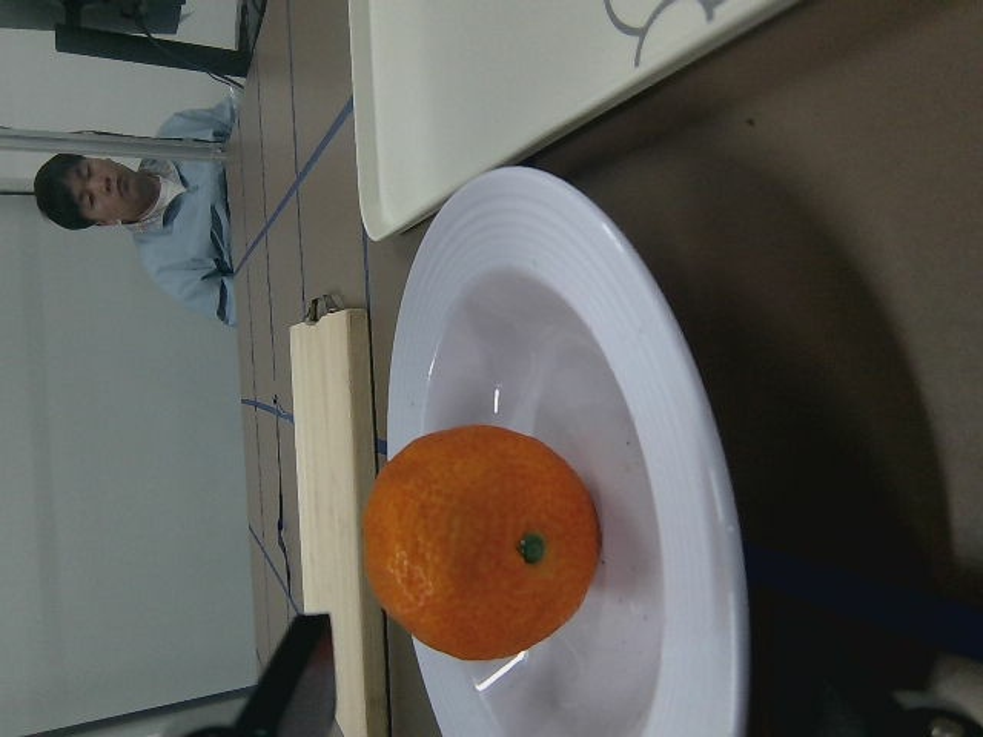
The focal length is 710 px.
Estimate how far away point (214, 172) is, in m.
1.80
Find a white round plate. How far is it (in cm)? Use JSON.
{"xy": [538, 329], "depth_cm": 23.6}
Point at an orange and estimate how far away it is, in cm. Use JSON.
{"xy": [479, 522], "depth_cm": 19.4}
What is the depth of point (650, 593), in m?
0.20
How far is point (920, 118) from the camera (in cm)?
12.8
